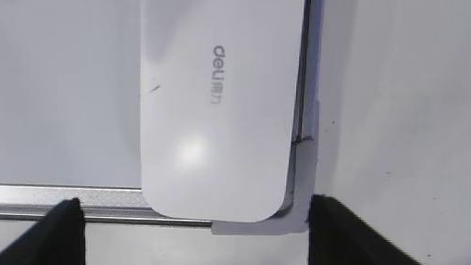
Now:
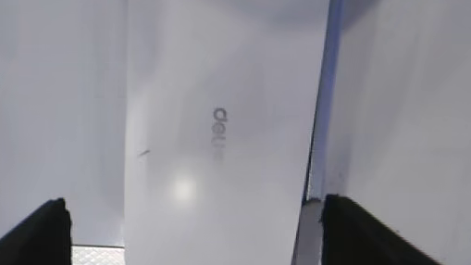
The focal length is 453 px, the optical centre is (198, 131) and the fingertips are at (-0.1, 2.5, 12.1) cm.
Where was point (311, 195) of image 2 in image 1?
[304, 135]
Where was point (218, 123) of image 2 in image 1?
[218, 59]
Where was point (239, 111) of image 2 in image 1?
[234, 51]
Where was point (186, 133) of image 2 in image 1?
[190, 70]
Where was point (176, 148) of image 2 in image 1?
[182, 86]
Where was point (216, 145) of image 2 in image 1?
[217, 79]
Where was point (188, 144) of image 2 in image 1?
[192, 80]
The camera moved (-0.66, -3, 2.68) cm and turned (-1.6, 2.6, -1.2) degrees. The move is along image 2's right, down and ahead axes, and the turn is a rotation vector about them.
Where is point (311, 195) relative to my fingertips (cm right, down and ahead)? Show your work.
In image 1: (304, 135)
Lens distortion: small
Corrected for the turn = (304, 135) rotated by (1.6, -2.6, 1.2) degrees = (283, 124)
Disparity in y = 124 - 195 = -71 px
Pixels from centre = 124 - 131 = -7 px
Depth = (focal length * move down - pixels from centre * move ahead) / disparity = (453 * (-3) - (-7) * 2.68) / (-71) = (-1359 - (-18.76)) / (-71) = -1340.24 / (-71) = 18.9 cm
Right of the camera = (x - centre x) * depth / focal length = (311 - 198) * 18.9 / 453 = 4.7 cm
Down from the camera = (y - centre y) * depth / focal length = (195 - 131) * 18.9 / 453 = 2.7 cm
From the fingertips = (right, down, depth) - fingertips = (4.7, 2.7, 18.9) - (-0.1, 2.5, 12.1) = (4.8, 0.2, 6.8) cm
Between the fingers? no
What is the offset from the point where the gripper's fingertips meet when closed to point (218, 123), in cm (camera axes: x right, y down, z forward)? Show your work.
In image 1: (218, 59)
Lens distortion: small
Corrected for the turn = (218, 59) rotated by (1.6, -2.6, 1.2) degrees = (199, 46)
Disparity in y = 46 - 123 = -77 px
Pixels from centre = 46 - 131 = -85 px
Depth = (focal length * move down - pixels from centre * move ahead) / disparity = (453 * (-3) - (-85) * 2.68) / (-77) = (-1359 - (-227.8)) / (-77) = -1131.2 / (-77) = 14.7 cm
Right of the camera = (x - centre x) * depth / focal length = (218 - 198) * 14.7 / 453 = 0.6 cm
Down from the camera = (y - centre y) * depth / focal length = (123 - 131) * 14.7 / 453 = -0.3 cm
From the fingertips = (right, down, depth) - fingertips = (0.6, -0.3, 14.7) - (-0.1, 2.5, 12.1) = (0.7, -2.8, 2.6) cm
Between the fingers? no
